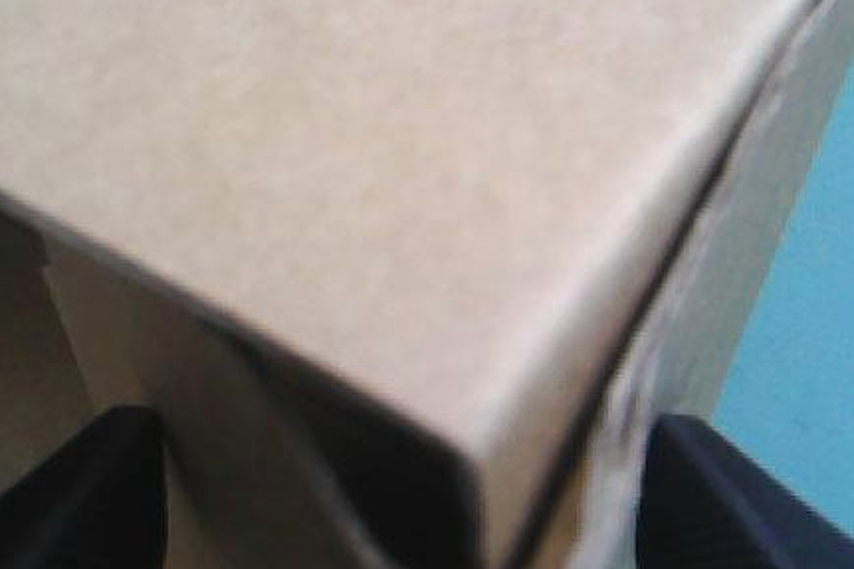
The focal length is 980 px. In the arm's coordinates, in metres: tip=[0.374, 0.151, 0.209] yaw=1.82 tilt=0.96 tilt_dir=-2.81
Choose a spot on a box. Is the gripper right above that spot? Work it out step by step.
Box: at (391, 119)
Spot straight below the gripper: (403, 478)
Offset right in the image ≈ 0.003 m
Offset up in the image ≈ 0.018 m
Image right, in the arm's axes = (cos(yaw), sin(yaw)) = (cos(1.82), sin(1.82)) = (-0.247, 0.969)
Image up, in the arm's axes = (-sin(yaw), cos(yaw)) = (-0.969, -0.247)
Move = offset right × image right + offset up × image up = 0.003 × (-0.247, 0.969) + 0.018 × (-0.969, -0.247) = (-0.018, -0.002) m
Target = tip + move = (0.374, 0.151) + (-0.018, -0.002) = (0.356, 0.149) m
Distance to move = √((-0.018)² + (-0.002)²) = 0.018 m
Lined up (within 0.02 m)? 0.018 < 0.02, so yes
